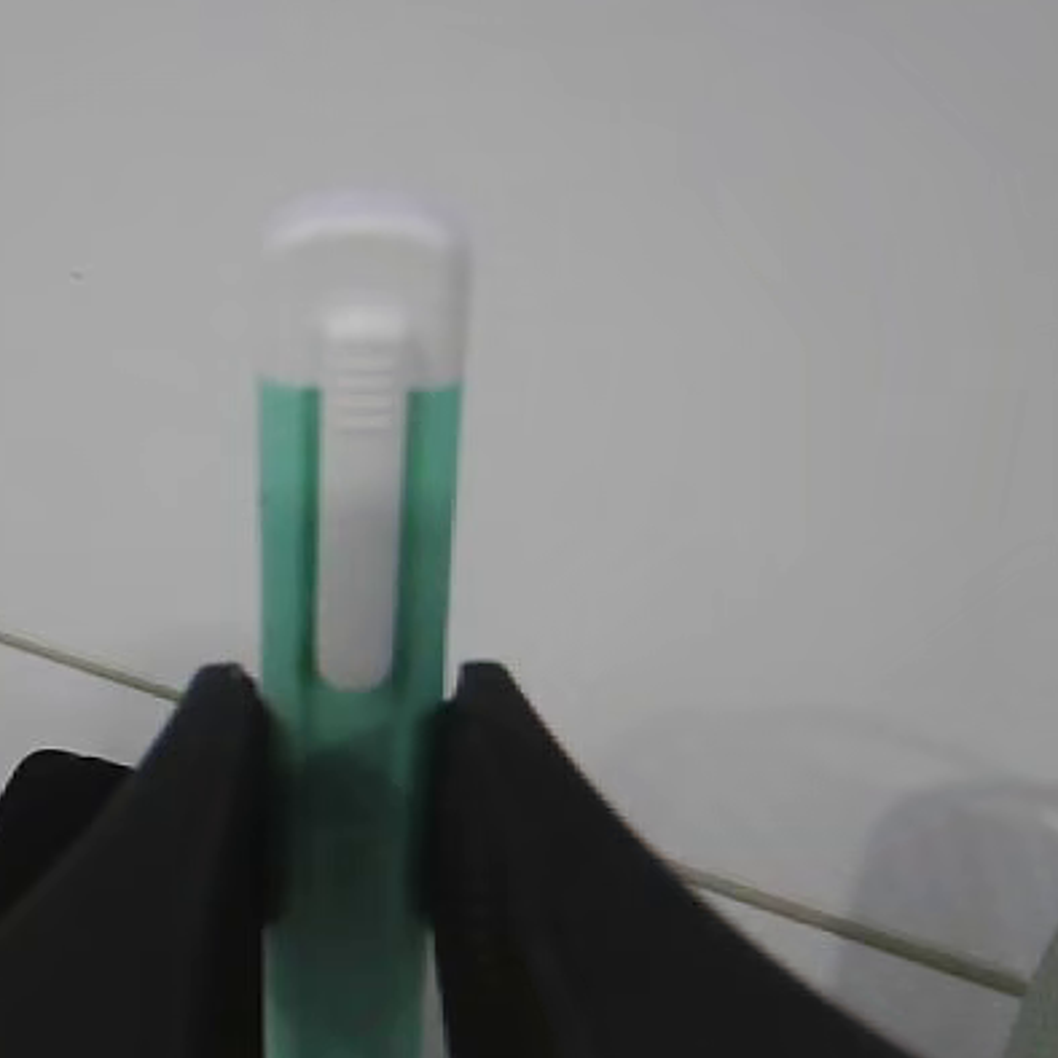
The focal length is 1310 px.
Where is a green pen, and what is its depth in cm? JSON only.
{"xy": [363, 288], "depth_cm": 8.8}
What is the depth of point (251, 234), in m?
0.536
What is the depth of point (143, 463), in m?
0.443
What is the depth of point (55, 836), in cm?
23.4
